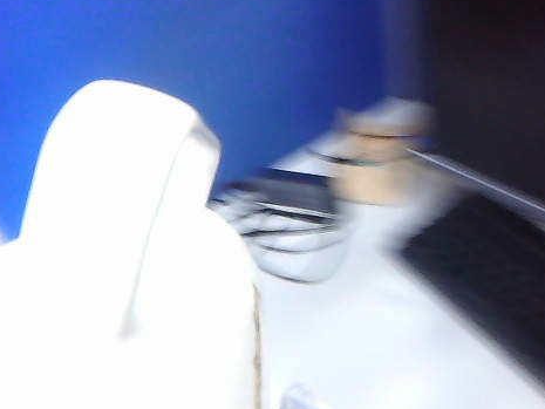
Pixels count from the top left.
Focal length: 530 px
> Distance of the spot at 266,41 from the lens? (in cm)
65.4 cm.
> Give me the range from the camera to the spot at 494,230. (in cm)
57.0 cm.
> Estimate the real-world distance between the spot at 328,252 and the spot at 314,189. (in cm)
8.0 cm.
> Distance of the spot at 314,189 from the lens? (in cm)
65.3 cm.
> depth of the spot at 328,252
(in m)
0.645 m.
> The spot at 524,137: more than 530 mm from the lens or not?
No.
